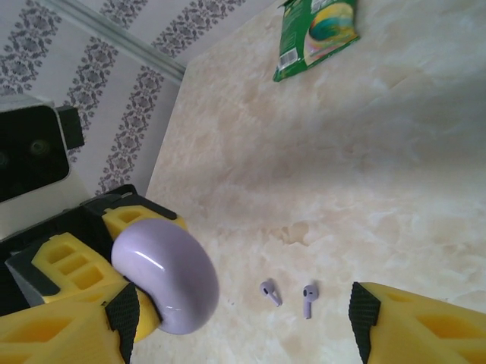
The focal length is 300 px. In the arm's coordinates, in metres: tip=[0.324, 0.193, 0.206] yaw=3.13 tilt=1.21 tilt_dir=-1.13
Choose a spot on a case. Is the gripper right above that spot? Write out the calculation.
Case: pixel (163, 277)
Going straight down, the gripper lands at: (460, 333)
Error right in the picture ≈ -0.025 m
Error up in the picture ≈ 0.009 m
Picture right, in the arm's axes = (cos(yaw), sin(yaw)) = (cos(3.13), sin(3.13)) = (-1.000, 0.012)
Picture up, in the arm's axes = (-sin(yaw), cos(yaw)) = (-0.012, -1.000)
Move = error right × picture right + error up × picture up = -0.025 × (-1.000, 0.012) + 0.009 × (-0.012, -1.000) = (0.025, -0.009) m
Target = tip + move = (0.324, 0.193) + (0.025, -0.009) = (0.349, 0.184) m
Distance to move = √(0.025² + (-0.009)²) = 0.027 m
Lined up (within 0.02 m)? 0.027 ≥ 0.02, so no
